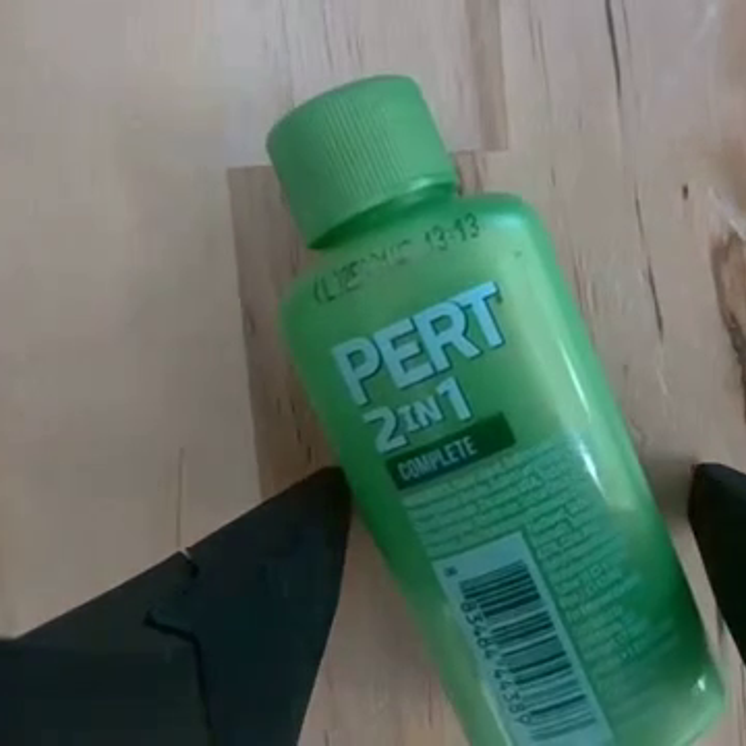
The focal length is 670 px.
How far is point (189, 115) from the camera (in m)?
0.103
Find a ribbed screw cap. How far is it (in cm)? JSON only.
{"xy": [361, 158], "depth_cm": 8.2}
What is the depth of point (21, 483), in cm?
11.0
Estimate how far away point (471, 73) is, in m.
0.102
